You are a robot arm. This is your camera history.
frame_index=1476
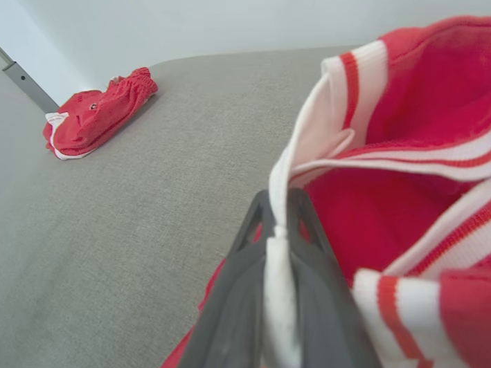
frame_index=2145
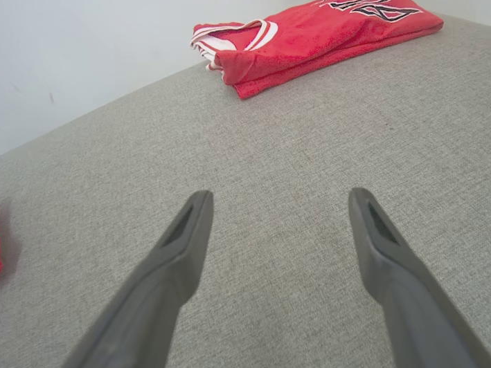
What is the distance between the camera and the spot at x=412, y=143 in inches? About 7.7 in.
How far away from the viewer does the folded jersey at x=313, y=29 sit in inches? Looks like 11.7 in.
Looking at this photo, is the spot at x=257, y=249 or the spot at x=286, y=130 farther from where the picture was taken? Farther: the spot at x=286, y=130
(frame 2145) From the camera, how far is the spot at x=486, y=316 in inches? Looks like 4.7 in.
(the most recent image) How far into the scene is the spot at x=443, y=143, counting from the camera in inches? The depth is 7.4 in.
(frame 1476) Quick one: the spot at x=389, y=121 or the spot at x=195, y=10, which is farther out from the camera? It would be the spot at x=195, y=10.
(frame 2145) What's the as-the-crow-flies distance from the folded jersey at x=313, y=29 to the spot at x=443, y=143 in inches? Roughly 6.6 in in a straight line.
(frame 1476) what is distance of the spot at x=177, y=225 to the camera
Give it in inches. That's 11.5 in.
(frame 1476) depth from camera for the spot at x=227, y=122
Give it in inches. Roughly 14.3 in.
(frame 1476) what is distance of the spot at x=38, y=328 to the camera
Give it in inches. The depth is 12.1 in.
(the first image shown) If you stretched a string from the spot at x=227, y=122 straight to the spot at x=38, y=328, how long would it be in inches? Close to 10.0 in.
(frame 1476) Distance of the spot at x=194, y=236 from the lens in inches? The spot at x=194, y=236 sits about 10.8 in away.
